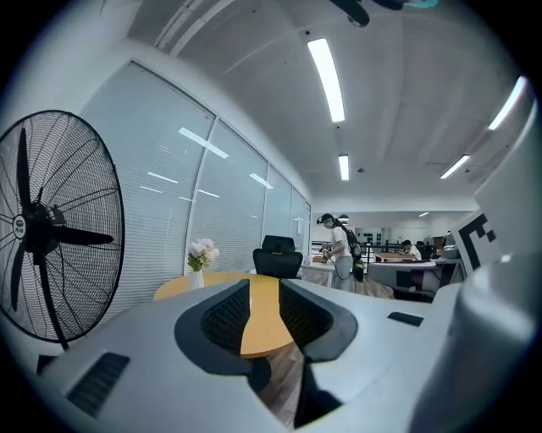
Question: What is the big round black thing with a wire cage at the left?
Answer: An electric fan

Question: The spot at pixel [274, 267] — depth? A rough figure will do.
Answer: The camera is 1.3 m from the spot at pixel [274, 267].

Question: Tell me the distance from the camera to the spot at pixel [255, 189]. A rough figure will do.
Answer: I'd estimate 1.8 m.

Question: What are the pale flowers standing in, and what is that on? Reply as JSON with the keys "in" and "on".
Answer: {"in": "white vase", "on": "round wooden table"}

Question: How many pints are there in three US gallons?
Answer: There are 24 US pints in three US gallons.

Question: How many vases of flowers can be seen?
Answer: One

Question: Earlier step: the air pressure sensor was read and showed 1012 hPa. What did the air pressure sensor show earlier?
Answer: 1012 hPa

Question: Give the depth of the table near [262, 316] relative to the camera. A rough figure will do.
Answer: Depth: 0.5 m.

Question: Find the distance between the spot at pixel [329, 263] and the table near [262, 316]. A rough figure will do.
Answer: approx 1.7 m

